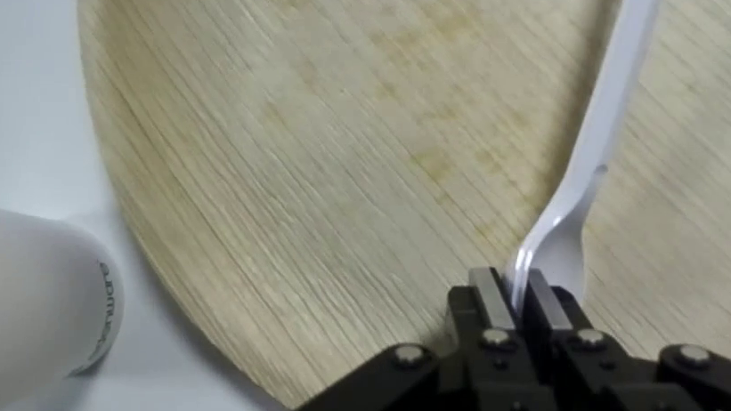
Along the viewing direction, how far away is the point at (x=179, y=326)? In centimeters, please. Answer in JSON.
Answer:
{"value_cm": 21.7}
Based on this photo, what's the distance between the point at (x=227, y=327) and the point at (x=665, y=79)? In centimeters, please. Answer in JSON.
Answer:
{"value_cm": 14.6}
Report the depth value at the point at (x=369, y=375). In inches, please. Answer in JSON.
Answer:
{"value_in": 4.5}
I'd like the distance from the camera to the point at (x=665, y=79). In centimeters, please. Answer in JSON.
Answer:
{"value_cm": 18.2}
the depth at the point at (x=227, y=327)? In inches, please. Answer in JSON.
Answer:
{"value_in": 7.8}
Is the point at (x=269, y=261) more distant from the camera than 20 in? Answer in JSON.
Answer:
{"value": false}
